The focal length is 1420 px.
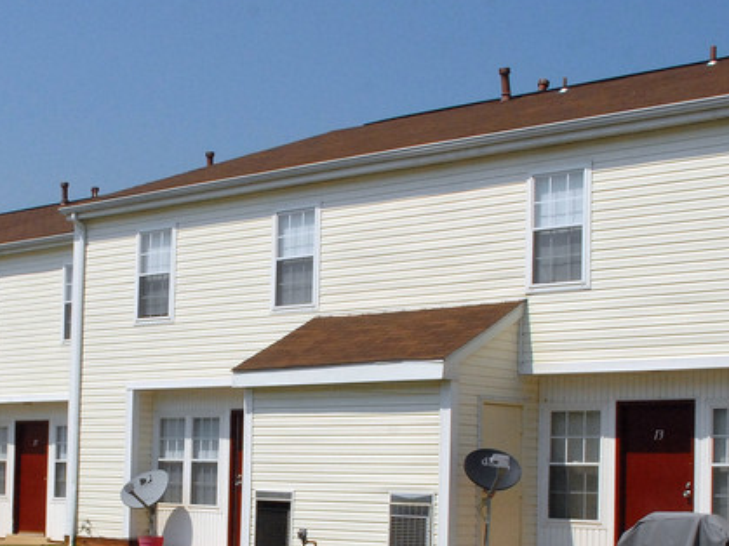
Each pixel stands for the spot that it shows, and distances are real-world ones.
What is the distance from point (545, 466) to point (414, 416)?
75.2 inches

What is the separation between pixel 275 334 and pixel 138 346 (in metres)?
3.00

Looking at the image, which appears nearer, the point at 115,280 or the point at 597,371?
the point at 597,371

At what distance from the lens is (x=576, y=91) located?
22.3m

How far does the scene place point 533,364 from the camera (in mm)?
17978

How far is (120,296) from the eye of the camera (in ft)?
75.5

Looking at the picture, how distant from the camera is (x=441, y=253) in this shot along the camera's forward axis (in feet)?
63.1

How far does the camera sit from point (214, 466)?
71.8 ft

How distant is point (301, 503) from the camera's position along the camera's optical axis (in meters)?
18.7

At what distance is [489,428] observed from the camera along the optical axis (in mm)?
17750

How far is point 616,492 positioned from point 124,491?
27.0ft

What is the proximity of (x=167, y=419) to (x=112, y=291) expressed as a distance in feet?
7.74

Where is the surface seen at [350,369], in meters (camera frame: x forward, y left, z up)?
(17.82, 0.18, -1.21)

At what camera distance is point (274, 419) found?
1910 centimetres

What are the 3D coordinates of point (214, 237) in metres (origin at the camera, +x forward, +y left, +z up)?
(21.79, 2.29, 0.54)

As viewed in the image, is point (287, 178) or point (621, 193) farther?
point (287, 178)

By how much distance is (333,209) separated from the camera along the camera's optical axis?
20382 millimetres

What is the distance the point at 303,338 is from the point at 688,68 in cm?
682

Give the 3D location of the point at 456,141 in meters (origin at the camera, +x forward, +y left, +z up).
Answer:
(18.72, -1.16, 1.67)

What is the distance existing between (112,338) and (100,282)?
1018mm
